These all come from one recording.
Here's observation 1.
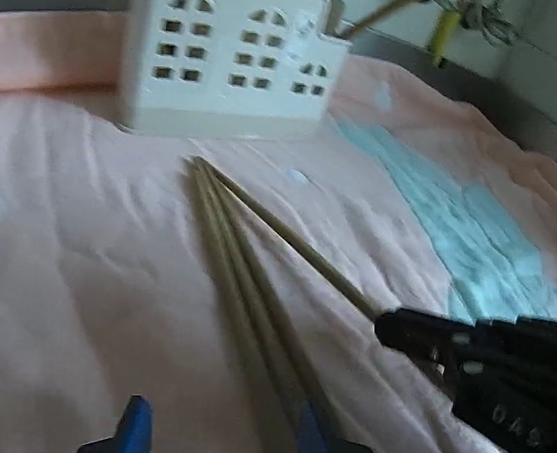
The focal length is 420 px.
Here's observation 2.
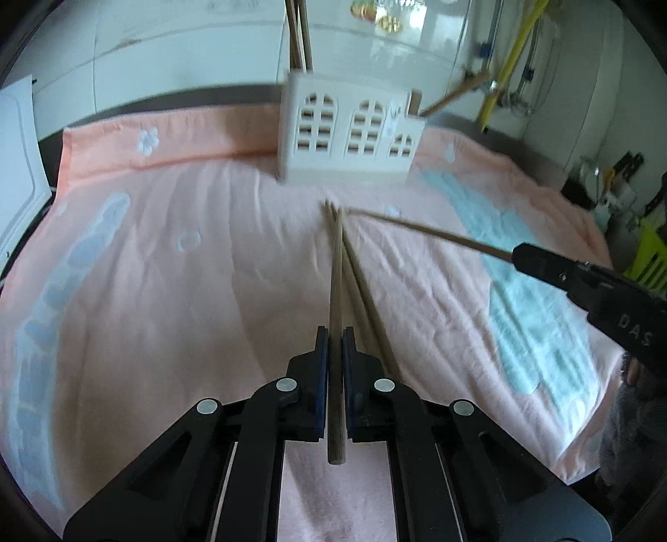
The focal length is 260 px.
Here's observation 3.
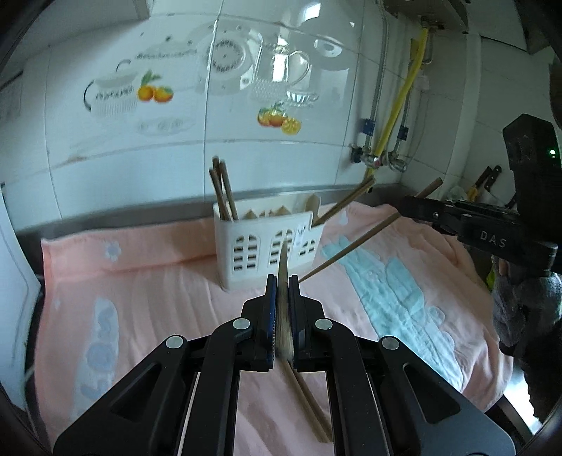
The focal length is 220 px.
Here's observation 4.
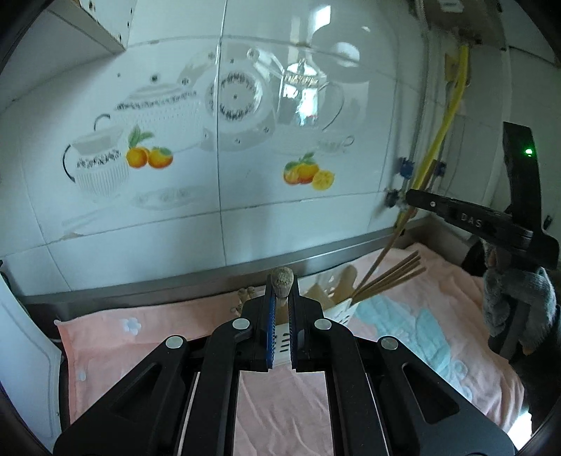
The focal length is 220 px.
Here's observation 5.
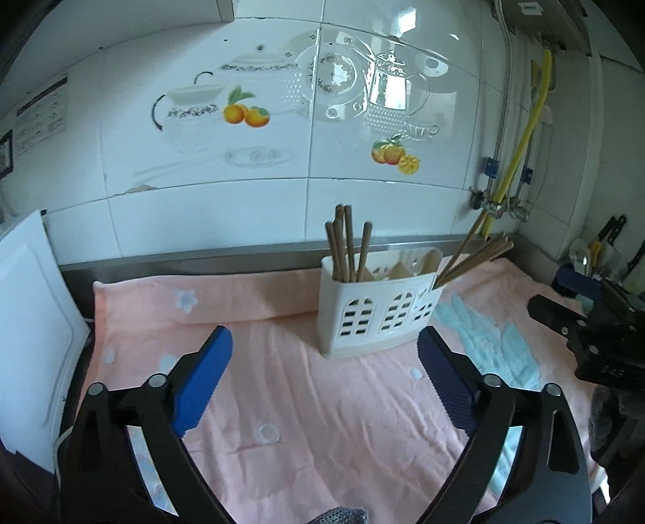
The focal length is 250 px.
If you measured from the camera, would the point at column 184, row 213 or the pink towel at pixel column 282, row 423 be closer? pink towel at pixel column 282, row 423
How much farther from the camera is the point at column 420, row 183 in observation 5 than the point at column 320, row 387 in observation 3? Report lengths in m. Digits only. 0.193
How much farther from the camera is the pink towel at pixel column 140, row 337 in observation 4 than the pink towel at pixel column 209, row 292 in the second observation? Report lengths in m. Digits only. 0.128
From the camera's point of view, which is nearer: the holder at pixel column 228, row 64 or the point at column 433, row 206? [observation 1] holder at pixel column 228, row 64
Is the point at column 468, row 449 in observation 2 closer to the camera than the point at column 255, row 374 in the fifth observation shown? Yes
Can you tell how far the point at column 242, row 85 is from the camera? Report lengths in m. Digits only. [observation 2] 0.302
